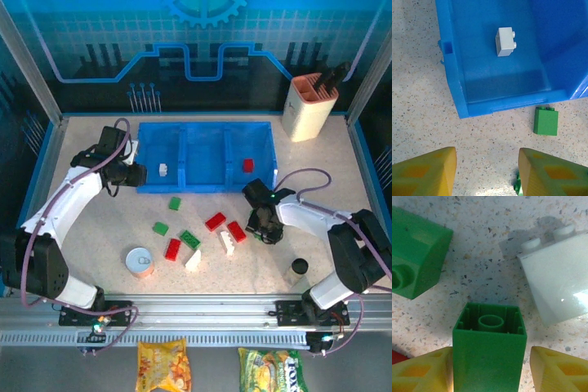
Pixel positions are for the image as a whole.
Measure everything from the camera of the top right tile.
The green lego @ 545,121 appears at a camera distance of 9.5 inches.
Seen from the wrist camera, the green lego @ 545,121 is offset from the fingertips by 3.5 inches right.
